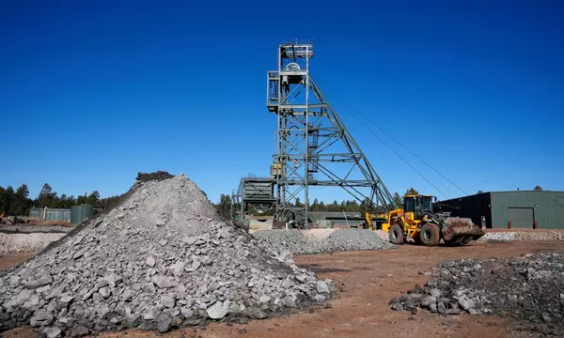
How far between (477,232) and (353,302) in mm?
15611

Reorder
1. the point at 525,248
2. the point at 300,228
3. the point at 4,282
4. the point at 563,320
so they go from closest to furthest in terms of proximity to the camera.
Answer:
the point at 563,320, the point at 4,282, the point at 525,248, the point at 300,228

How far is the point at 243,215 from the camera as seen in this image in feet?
104

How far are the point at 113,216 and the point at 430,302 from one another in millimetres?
7969

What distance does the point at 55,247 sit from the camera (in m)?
9.75

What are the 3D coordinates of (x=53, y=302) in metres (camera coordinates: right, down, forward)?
(-4.18, 2.44, 7.33)

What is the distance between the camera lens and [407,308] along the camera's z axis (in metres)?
8.37

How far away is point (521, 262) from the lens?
10641 millimetres

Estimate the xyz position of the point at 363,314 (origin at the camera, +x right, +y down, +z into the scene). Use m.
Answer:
(1.66, 2.96, 8.19)

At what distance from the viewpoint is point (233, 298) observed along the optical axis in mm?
7910

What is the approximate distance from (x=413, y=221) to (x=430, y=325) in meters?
18.0

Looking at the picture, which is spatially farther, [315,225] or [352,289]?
[315,225]

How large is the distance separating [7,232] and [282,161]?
60.7 ft

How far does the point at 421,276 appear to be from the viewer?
491 inches

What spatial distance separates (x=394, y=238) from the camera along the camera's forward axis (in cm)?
2541

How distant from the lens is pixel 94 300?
740 cm

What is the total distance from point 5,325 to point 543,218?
4407 cm

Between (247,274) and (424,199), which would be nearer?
(247,274)

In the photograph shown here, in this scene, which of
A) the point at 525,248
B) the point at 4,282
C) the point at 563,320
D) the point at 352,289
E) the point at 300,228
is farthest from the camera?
the point at 300,228

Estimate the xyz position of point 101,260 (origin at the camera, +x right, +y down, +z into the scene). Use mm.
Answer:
(-3870, 1970, 8633)

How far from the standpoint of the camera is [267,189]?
104 feet

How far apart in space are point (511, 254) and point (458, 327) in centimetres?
1332

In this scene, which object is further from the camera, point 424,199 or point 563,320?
point 424,199
